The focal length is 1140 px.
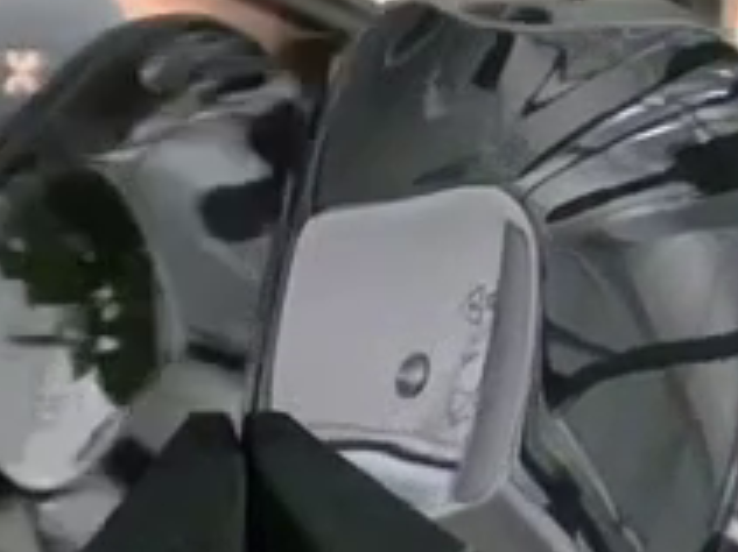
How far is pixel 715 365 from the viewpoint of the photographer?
0.517 ft

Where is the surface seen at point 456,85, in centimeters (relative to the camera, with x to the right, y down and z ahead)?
(1.0, -2.3, 13.9)

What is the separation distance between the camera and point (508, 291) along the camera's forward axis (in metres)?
0.14

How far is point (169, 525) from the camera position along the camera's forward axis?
3.09 inches

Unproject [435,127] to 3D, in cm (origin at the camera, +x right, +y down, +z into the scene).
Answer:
(0.7, -1.7, 13.7)

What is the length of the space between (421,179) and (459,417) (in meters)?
0.03

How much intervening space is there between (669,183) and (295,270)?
5.4cm

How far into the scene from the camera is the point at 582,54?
146 millimetres

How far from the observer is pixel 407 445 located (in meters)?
0.13

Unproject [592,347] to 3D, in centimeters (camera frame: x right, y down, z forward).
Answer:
(2.7, 0.9, 14.8)

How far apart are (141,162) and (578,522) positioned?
68 millimetres

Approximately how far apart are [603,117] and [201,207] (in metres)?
0.05

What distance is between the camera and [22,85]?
154mm

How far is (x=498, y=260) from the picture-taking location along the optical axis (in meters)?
0.14

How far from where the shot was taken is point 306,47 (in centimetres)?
47.1

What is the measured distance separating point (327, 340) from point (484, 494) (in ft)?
0.09

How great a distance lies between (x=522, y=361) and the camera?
0.464 ft
